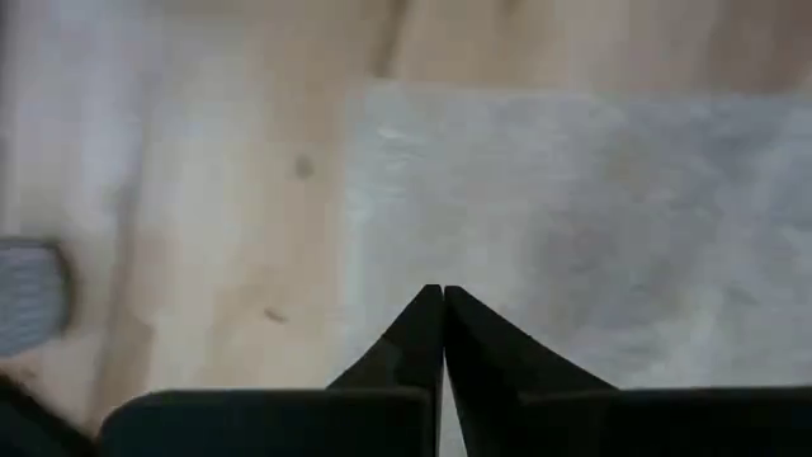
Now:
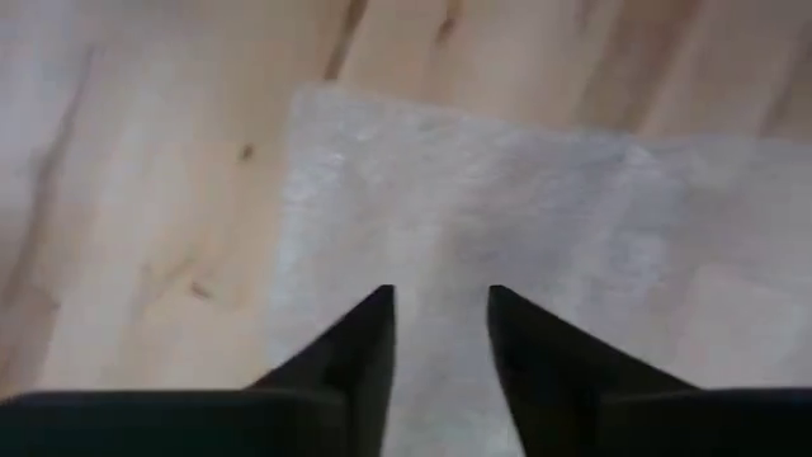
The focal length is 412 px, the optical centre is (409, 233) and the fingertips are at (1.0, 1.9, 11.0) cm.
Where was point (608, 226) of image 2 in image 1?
[750, 219]
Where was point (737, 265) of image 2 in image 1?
out of view
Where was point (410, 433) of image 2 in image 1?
out of view
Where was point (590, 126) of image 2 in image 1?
[719, 91]
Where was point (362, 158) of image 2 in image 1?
[428, 158]
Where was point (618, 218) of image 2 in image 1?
[764, 209]
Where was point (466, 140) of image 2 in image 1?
[551, 126]
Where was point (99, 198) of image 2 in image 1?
[173, 228]
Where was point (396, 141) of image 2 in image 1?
[466, 136]
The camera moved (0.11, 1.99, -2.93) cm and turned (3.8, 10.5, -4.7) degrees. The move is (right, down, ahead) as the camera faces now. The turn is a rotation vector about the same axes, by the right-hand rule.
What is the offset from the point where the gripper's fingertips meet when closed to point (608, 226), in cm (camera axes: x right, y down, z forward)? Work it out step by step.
Same point in image 1: (750, 219)
Lens distortion: small
With the camera's turn undone = (750, 219) rotated by (-3.8, -10.5, 4.7) degrees = (638, 268)
Shift in y = 268 - 226 = 42 px
Pixels from centre = 268 - 233 = 35 px
Depth = (focal length × move down - pixels from centre × move ahead) / shift = (412 × 1.99 - 35 × (-2.93)) / 42 = (819.88 - (-102.55)) / 42 = 922.43 / 42 = 22.0 cm
Right of the camera = (x - centre x) × depth / focal length = (608 - 409) × 22.0 / 412 = 10.6 cm
Down from the camera = (y - centre y) × depth / focal length = (226 - 233) × 22.0 / 412 = -0.4 cm
Offset = (right, down, depth) - fingertips = (10.6, -0.4, 22.0) - (1.0, 1.9, 11.0) = (9.6, -2.3, 11.0) cm
Between the fingers? no
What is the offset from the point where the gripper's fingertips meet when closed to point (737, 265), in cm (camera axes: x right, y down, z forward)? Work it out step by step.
Same point in image 1: out of view, so can't triangulate
Depth by eye ≈ 21.2 cm
Right of the camera ≈ 17.1 cm
Down from the camera ≈ 1.7 cm
Offset = (right, down, depth) - fingertips = (17.1, 1.7, 21.2) - (1.0, 1.9, 11.0) = (16.1, -0.2, 10.2) cm
Between the fingers? no
